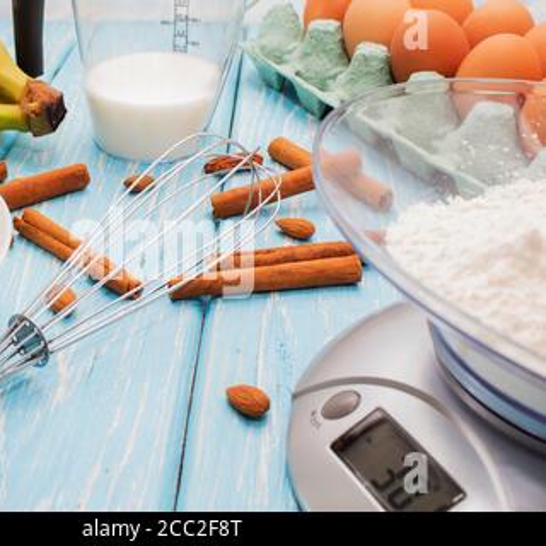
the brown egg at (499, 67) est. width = 0.043 m.
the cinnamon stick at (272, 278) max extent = 0.078 m.
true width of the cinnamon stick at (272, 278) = 0.010 m.
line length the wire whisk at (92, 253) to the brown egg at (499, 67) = 0.208 m.
